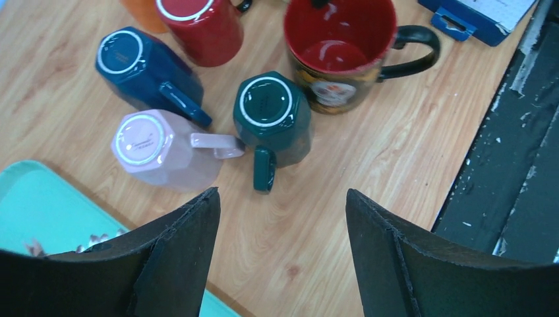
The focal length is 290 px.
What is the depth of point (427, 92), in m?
0.351
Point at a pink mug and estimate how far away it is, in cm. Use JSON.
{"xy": [167, 153], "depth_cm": 25.7}
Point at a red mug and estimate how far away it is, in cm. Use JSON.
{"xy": [202, 21], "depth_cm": 30.9}
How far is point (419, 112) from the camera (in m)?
0.348
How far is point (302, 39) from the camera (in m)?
0.314
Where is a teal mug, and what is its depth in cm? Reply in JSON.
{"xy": [272, 109], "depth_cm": 25.0}
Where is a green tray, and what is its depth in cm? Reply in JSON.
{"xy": [60, 224], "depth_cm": 36.7}
